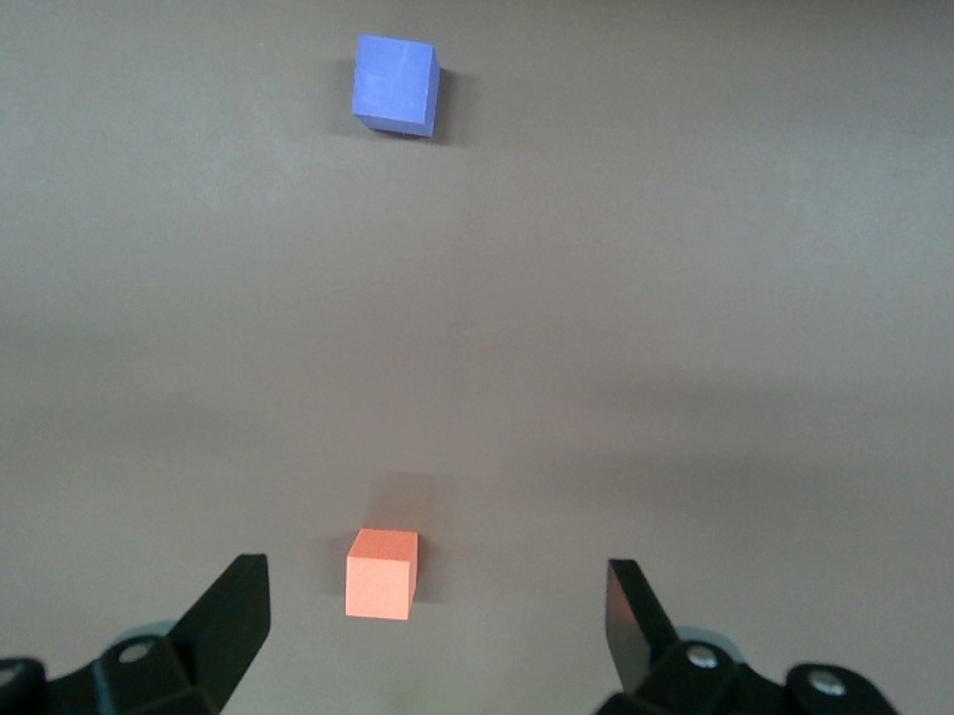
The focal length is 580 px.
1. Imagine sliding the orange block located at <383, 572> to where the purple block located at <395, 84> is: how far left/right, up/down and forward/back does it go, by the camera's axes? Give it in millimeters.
24 mm to the right / 420 mm up / 90 mm back
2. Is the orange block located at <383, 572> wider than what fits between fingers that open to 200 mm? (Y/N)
N
